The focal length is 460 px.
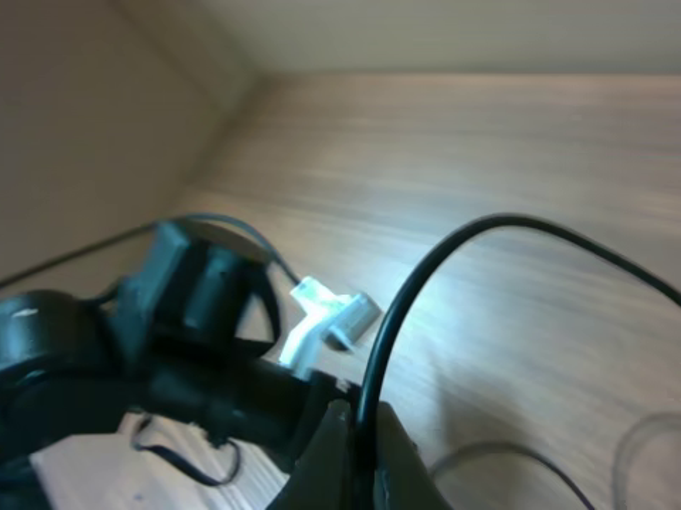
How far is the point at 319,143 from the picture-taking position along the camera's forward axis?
0.717 meters

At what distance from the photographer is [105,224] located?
2.744 ft

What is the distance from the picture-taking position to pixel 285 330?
1.878 feet

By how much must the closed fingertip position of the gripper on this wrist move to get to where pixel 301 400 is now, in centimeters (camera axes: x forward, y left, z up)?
(21.2, 3.0, -6.2)

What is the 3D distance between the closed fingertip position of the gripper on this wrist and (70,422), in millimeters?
213

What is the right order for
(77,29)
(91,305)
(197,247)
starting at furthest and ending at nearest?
(77,29), (91,305), (197,247)

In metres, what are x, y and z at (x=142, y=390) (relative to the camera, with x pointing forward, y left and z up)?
(0.272, 0.115, -0.079)

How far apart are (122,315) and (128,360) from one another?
31mm

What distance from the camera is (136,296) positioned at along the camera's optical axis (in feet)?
0.895

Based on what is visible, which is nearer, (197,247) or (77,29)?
(197,247)

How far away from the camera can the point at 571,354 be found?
0.380 meters

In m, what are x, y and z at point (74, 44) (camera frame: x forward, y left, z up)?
(0.731, 0.414, 0.329)

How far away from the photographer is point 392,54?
0.677 m

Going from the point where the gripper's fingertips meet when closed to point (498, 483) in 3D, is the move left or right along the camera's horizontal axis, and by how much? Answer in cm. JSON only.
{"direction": "right", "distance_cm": 12.4}

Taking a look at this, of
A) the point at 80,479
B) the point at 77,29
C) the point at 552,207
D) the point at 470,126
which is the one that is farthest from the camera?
the point at 77,29

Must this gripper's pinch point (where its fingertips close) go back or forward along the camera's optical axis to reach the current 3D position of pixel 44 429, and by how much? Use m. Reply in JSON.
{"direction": "forward", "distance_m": 0.142}

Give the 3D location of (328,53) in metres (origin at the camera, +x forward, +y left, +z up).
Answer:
(0.759, 0.019, 0.334)

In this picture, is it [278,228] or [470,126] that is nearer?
[470,126]

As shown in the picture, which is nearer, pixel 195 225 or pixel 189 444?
pixel 195 225

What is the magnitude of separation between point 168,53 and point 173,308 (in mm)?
706

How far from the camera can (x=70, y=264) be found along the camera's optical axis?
0.813 meters

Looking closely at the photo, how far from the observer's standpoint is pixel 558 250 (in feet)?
1.406

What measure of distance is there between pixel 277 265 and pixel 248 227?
101 mm

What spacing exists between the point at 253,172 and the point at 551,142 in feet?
1.559

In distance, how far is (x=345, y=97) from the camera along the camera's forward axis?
74.0 cm

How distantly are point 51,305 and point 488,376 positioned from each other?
0.339 metres

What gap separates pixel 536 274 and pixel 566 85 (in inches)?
9.42
